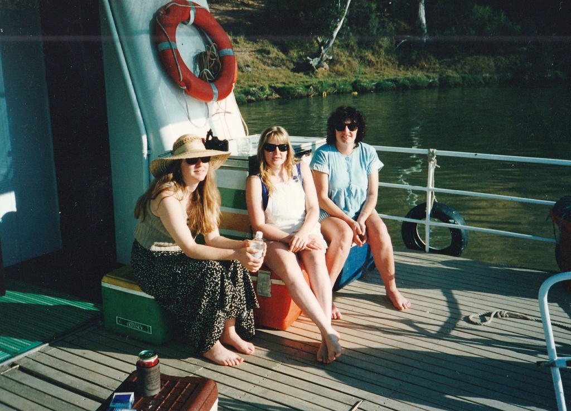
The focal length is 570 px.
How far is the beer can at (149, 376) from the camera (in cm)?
169.3
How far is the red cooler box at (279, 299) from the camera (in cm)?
274.4
